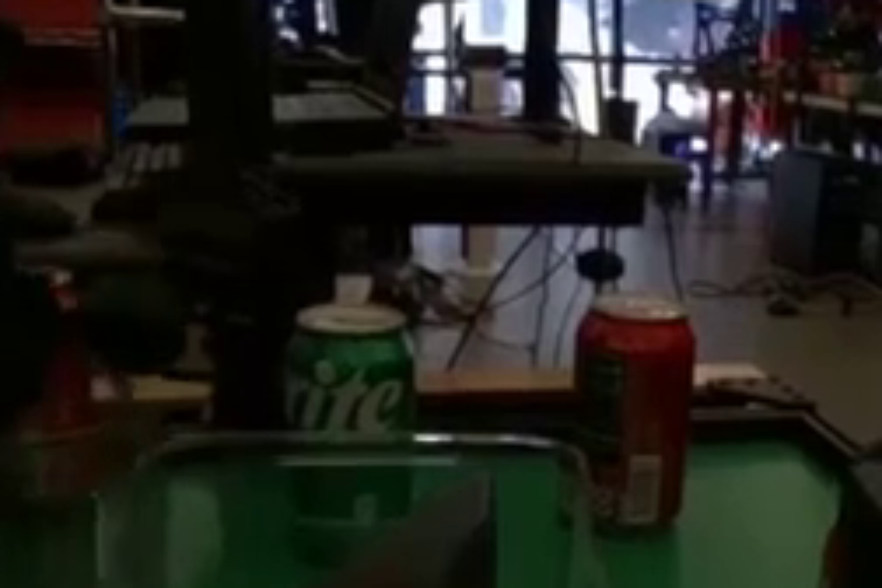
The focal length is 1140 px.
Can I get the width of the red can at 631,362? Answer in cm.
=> Roughly 5.5 cm.
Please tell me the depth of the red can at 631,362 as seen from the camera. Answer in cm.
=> 60.4 cm, roughly.
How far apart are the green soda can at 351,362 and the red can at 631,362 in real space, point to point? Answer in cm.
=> approx 14.9 cm
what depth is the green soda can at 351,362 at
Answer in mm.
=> About 550 mm.
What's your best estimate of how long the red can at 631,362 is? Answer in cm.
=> It's 12.8 cm long.
